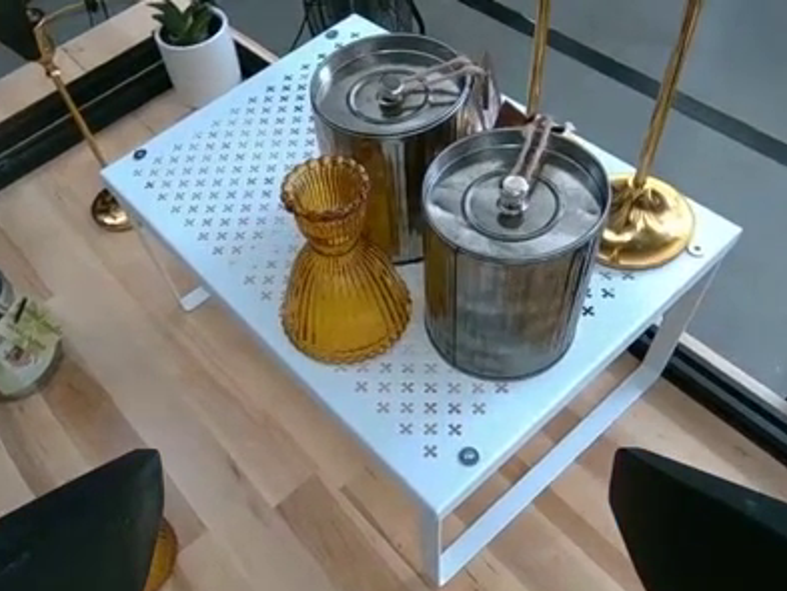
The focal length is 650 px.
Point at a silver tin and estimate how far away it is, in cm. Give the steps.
Position in the image: (507, 261)
Edges: (425, 253), (593, 253)
Size in pixels = 593 − 425 = 168 px
Real size ≈ 6.6 cm
Depth = focal length × real size / size in pixels = 650 × 6.6 / 168 = 25.5 cm
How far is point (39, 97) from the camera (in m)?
0.754
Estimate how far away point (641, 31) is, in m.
2.000
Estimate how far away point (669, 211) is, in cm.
33.9
